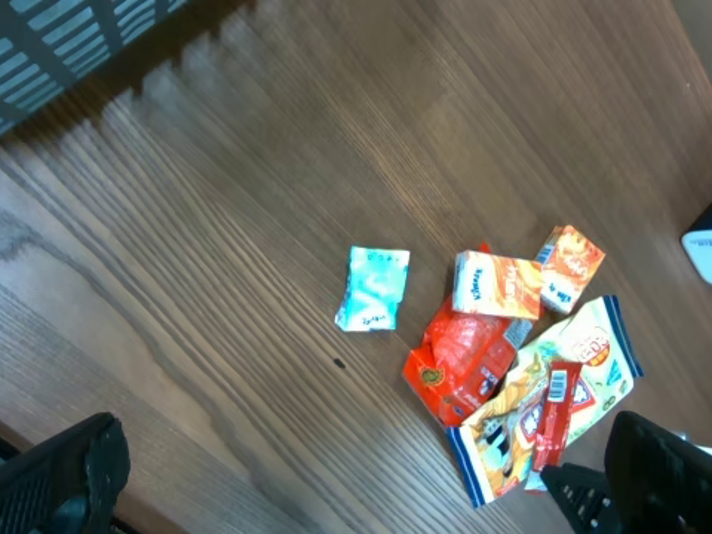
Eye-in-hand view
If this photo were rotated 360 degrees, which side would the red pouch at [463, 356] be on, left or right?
right
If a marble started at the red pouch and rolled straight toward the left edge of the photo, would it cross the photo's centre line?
yes
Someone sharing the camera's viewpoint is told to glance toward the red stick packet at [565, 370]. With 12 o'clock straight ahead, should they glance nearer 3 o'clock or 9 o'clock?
3 o'clock
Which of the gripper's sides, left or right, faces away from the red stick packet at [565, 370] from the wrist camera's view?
left
